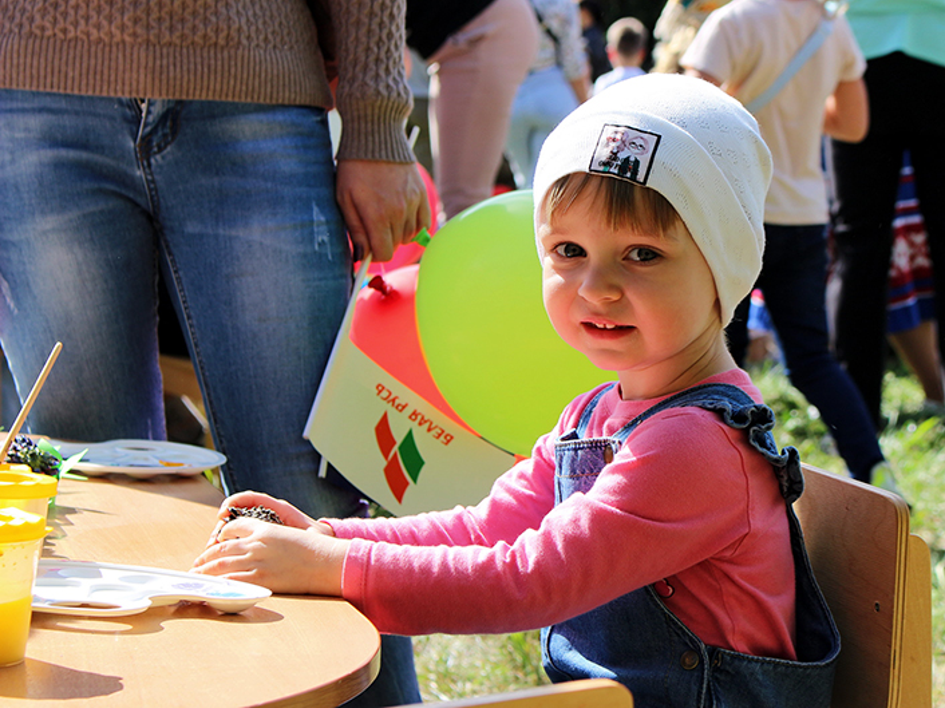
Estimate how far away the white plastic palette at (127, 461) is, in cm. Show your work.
Edges: (61, 455), (225, 457)
Actual size ≈ 14.0 cm
Size in the image = √((225 − 61)² + (457 − 455)²) = 164 px
Focal length ≈ 2520 px
Distance from the camera = focal length × actual size ÷ size in the image = 2520 × 14.0 ÷ 164 = 215.1 cm
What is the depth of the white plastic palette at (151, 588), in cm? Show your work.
Edges: (34, 579), (269, 595)
Actual size ≈ 16.9 cm
Size in the image = √((269 − 34)² + (595 − 579)²) = 236 px
Distance from the camera = focal length × actual size ÷ size in the image = 2520 × 16.9 ÷ 236 = 180.5 cm
